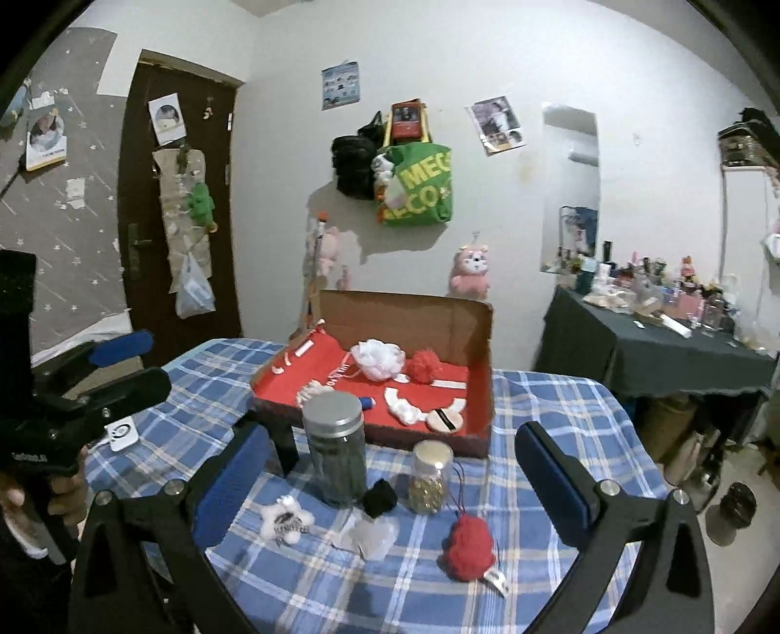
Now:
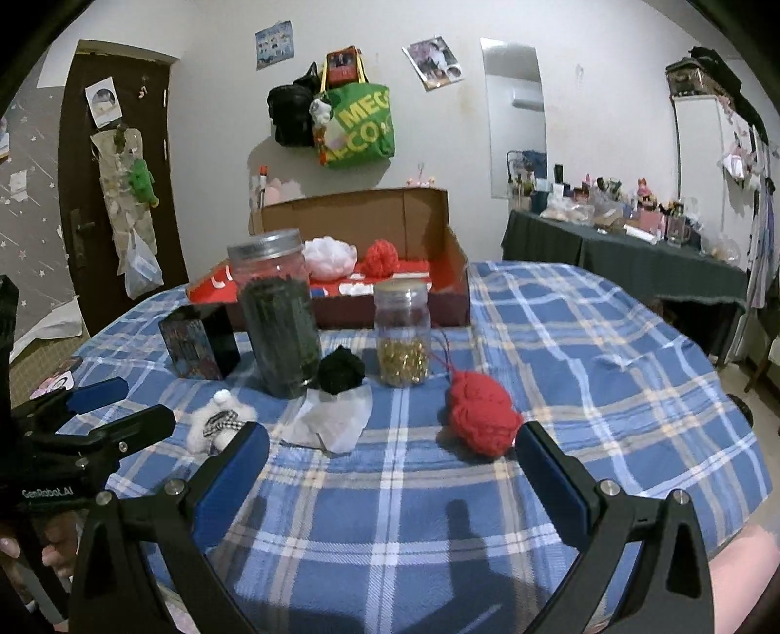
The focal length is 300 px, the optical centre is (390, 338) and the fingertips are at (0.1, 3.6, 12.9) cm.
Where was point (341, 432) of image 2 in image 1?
[375, 549]
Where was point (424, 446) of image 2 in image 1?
[428, 564]
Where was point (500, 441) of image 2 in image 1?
[475, 574]
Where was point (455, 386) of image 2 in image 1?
[457, 529]
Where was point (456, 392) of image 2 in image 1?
[456, 534]
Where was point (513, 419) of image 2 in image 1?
[487, 562]
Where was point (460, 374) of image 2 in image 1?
[464, 518]
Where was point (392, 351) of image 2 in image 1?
[420, 485]
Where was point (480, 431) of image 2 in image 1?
[463, 568]
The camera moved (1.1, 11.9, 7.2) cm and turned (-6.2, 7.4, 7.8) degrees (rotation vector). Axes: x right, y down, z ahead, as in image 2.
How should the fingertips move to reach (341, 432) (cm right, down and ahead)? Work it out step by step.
Same point in image 1: (375, 549)
Lens distortion: too large to triangulate
Depth ≈ 18.1 cm
Right of the camera ≈ -3.1 cm
Down from the camera ≈ 5.9 cm
Offset = (right, down, depth) − fingertips = (-3.1, 5.9, 18.1) − (0.1, 3.6, 12.9) = (-3.2, 2.3, 5.2) cm
Between the fingers? no
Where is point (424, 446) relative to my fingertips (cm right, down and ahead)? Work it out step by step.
Same point in image 1: (428, 564)
Lens distortion: too large to triangulate
Depth ≈ 18.3 cm
Right of the camera ≈ 2.2 cm
Down from the camera ≈ 6.9 cm
Offset = (right, down, depth) − fingertips = (2.2, 6.9, 18.3) − (0.1, 3.6, 12.9) = (2.1, 3.3, 5.4) cm
Between the fingers? no
